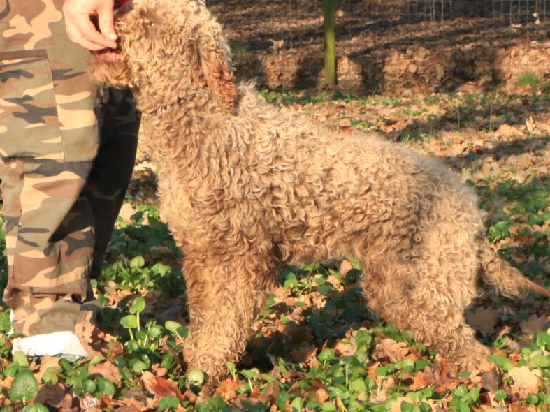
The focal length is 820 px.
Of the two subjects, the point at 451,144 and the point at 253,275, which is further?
the point at 451,144

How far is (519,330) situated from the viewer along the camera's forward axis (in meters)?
4.68

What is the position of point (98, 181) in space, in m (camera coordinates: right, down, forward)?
(-0.91, -0.13, 4.27)

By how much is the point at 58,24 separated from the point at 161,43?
1.70ft

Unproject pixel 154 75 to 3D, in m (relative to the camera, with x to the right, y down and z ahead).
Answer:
(-0.52, -0.56, 3.57)

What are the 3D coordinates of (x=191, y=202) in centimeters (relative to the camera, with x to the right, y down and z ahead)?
(-37, -2, 367)

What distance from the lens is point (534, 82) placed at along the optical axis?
510 inches

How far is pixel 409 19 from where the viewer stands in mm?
17897

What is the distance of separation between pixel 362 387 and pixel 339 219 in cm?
78

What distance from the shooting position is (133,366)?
3.72 metres

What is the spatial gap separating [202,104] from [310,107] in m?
7.98

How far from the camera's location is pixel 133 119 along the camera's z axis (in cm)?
422

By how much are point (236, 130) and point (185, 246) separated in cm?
58

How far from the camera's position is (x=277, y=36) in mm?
16578

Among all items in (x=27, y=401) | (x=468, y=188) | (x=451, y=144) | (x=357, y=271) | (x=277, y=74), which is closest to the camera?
(x=27, y=401)

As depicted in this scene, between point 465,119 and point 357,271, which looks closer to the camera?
point 357,271

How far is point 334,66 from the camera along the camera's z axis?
42.6 ft

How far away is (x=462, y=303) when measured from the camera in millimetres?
3908

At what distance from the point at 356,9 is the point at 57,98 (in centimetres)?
1713

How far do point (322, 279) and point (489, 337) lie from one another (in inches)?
46.4

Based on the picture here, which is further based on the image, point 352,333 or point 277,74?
point 277,74

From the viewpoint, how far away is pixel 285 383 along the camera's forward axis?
394cm

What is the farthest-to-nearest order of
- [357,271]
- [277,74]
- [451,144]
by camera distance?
1. [277,74]
2. [451,144]
3. [357,271]
